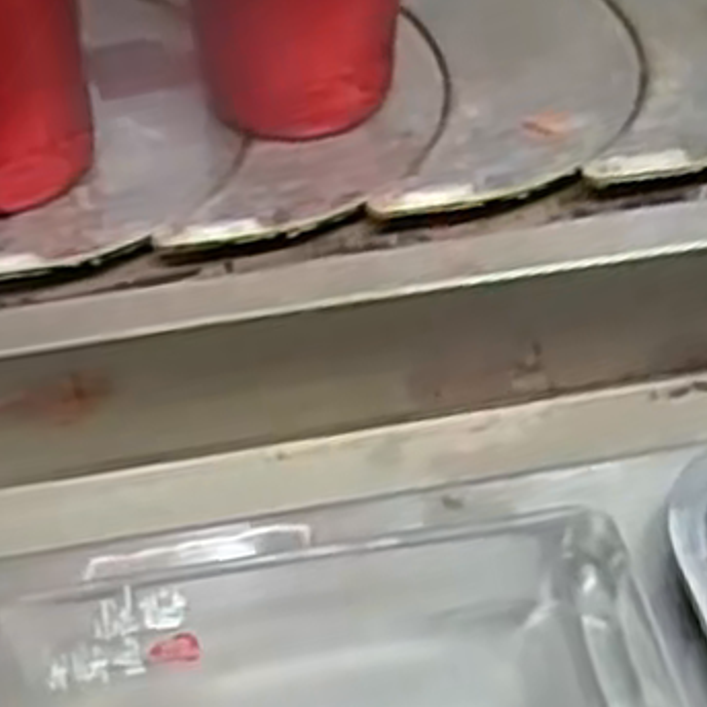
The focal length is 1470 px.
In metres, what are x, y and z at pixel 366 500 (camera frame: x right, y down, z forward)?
(0.004, 0.050, 0.494)

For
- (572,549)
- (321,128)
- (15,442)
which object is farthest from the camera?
(321,128)

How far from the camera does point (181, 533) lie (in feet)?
1.575

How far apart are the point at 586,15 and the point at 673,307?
0.475ft

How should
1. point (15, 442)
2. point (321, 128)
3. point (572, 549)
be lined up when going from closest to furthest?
point (572, 549) < point (15, 442) < point (321, 128)

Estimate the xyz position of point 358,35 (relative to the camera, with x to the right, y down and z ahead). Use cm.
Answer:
(0.1, -11.4, 53.4)

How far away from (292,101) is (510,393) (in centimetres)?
13.2

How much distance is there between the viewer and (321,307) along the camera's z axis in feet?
1.552

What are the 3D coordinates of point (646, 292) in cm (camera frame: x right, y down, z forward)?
(10.0, -2.1, 51.6)

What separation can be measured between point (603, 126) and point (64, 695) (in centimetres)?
30.1

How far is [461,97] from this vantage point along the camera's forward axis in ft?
1.860

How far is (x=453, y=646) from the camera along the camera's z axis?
38.1cm

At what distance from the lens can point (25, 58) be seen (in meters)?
0.500

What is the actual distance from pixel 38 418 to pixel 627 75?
0.262 meters

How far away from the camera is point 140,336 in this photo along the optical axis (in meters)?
0.476

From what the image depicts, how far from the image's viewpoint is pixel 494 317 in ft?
1.654

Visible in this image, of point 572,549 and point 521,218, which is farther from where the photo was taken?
point 521,218

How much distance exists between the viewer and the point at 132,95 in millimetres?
577

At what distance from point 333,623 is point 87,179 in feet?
0.741

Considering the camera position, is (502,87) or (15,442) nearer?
(15,442)

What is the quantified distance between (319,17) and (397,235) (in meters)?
0.081

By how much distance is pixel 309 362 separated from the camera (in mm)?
499

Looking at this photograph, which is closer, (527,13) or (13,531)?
(13,531)
